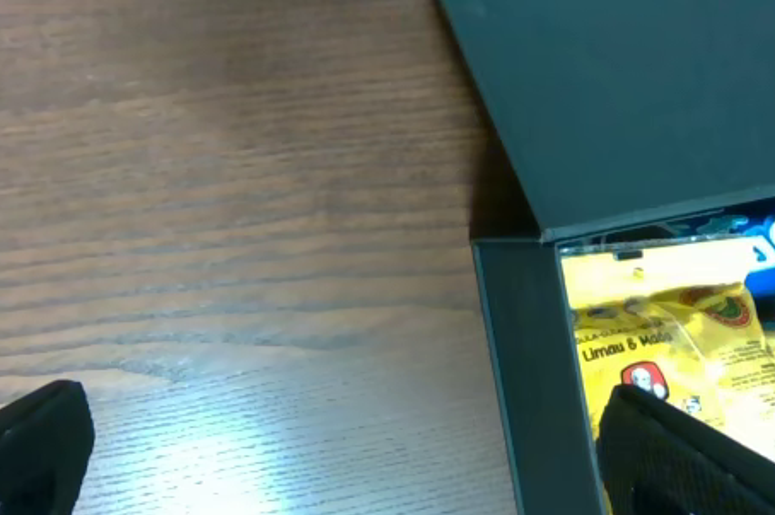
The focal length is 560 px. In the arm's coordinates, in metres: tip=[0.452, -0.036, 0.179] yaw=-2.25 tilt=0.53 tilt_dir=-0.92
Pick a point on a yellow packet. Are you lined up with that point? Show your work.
Yellow packet: pixel (678, 341)
Going straight down, the gripper lands at: (287, 304)
Error right in the picture ≈ 0.158 m
Error up in the picture ≈ -0.010 m
Picture right, in the arm's axes = (cos(yaw), sin(yaw)) = (cos(-2.25), sin(-2.25)) = (-0.628, -0.778)
Picture up, in the arm's axes = (-sin(yaw), cos(yaw)) = (0.778, -0.628)
Move = error right × picture right + error up × picture up = 0.158 × (-0.628, -0.778) + (-0.010) × (0.778, -0.628) = (-0.107, -0.117) m
New position = tip + move = (0.452, -0.036) + (-0.107, -0.117) = (0.345, -0.153) m
Length of the move = √((-0.107)² + (-0.117)²) = 0.159 m
Lined up (within 0.02 m)? 0.159 ≥ 0.02, so no
